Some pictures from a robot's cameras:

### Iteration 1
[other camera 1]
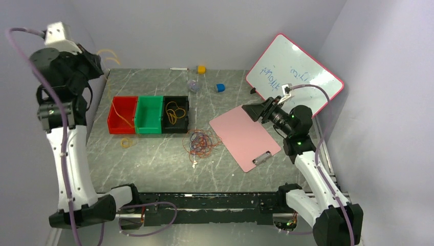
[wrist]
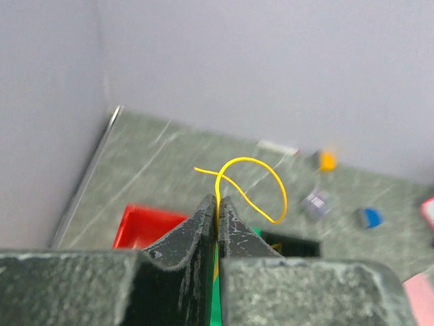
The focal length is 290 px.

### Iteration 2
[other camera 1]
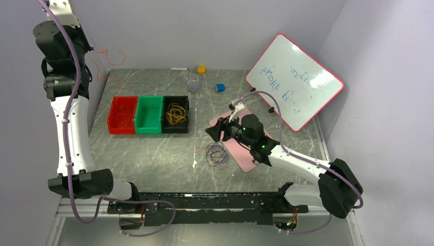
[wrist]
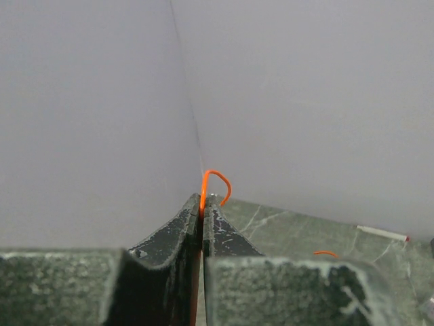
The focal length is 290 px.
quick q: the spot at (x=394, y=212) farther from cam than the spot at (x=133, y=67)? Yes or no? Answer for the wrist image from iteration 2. Yes
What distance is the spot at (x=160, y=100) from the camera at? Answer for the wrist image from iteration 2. ~18.2 inches
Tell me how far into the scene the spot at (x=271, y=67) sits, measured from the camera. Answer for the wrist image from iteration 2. ~18.7 inches
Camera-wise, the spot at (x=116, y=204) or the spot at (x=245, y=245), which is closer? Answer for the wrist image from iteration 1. The spot at (x=245, y=245)
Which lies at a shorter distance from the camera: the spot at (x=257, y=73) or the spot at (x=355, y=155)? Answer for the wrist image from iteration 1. The spot at (x=257, y=73)
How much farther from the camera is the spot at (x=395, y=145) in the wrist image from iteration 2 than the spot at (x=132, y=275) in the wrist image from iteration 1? 18.4 inches
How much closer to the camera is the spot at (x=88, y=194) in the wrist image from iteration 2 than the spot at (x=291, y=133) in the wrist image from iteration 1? 14.3 inches
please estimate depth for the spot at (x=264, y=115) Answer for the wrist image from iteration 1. ~26.4 inches
